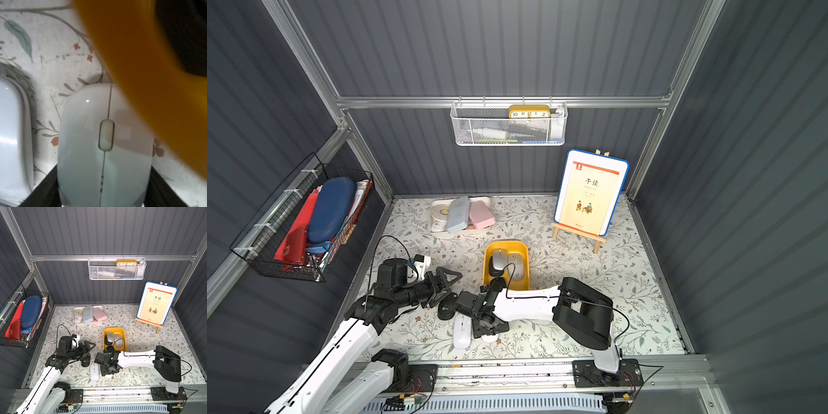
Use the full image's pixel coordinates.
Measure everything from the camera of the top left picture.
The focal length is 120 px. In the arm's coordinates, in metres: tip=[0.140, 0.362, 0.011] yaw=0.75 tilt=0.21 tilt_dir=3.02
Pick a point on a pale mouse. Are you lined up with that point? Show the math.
Pale mouse: pixel (105, 143)
Where the gripper would land: (105, 161)
Offset right in the picture ≈ 0.002 m
Offset up in the picture ≈ 0.036 m
Picture right, in the arm's axes = (cos(yaw), sin(yaw)) = (cos(0.75), sin(0.75)) = (0.732, 0.682)
Picture up, in the arm's axes = (-sin(yaw), cos(yaw)) = (-0.682, 0.732)
Move = offset right · picture right + offset up · picture up = 0.002 · (0.732, 0.682) + 0.036 · (-0.682, 0.732) = (-0.023, 0.028) m
Goal = tip + move = (0.140, 0.362) + (-0.023, 0.028) = (0.117, 0.390) m
Length of the move = √((-0.023)² + 0.028²) = 0.036 m
Lined up (within 0.02 m)? 0.036 ≥ 0.02, so no
